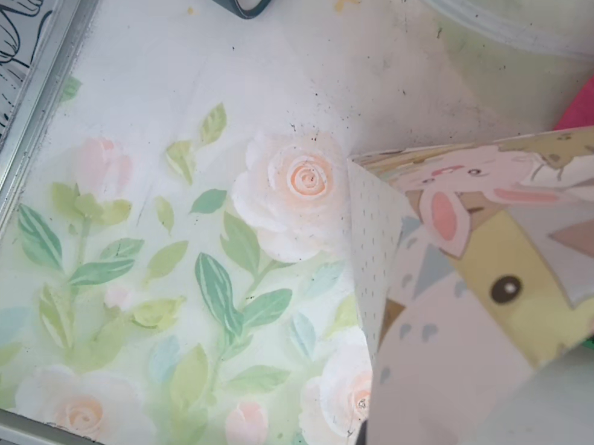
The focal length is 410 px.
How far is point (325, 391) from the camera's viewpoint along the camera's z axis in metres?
0.328

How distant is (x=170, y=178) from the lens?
0.323 meters

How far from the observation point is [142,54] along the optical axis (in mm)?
317

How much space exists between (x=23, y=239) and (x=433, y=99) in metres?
0.310

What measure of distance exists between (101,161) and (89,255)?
2.49 inches

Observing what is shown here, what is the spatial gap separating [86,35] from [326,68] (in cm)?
16.5

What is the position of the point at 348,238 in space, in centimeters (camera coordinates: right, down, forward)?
(4.1, 1.1, 31.6)

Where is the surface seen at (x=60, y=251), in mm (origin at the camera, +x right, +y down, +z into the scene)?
(-161, 19, 332)

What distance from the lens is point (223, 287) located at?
326 mm

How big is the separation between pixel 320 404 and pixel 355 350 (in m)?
0.049

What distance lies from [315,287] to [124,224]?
0.470 feet

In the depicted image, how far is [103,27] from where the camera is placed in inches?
12.50

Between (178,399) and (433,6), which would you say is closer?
(433,6)

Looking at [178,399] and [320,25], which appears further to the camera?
[178,399]

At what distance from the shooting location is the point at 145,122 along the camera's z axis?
0.321 meters

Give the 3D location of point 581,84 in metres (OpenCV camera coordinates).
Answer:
(0.234, -0.108, 0.293)

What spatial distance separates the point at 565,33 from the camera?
290mm

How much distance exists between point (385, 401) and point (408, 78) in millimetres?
271

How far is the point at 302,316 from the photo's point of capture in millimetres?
324

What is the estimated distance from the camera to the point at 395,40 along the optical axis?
0.302 metres
